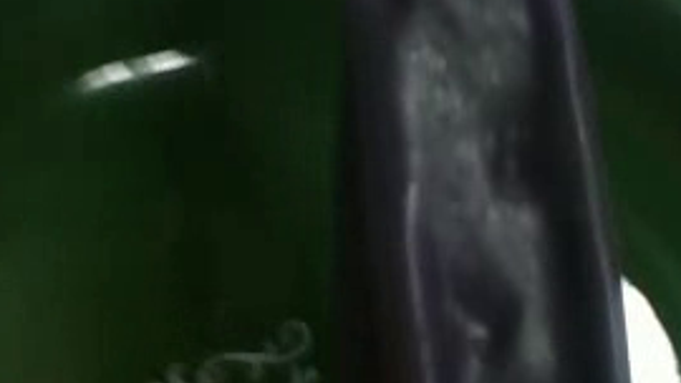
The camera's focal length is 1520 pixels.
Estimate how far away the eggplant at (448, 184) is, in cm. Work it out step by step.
Physical size: about 2.9 cm
Edge pixels: (345, 190), (599, 177)
Apparent size = sqrt((599 - 345)^2 + (190 - 177)^2) = 254 px
Distance from the camera = focal length * physical size / apparent size = 1520 * 2.9 / 254 = 17.4 cm
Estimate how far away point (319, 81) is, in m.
0.293
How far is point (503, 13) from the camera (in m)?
0.174
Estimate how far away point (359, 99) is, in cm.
17.1
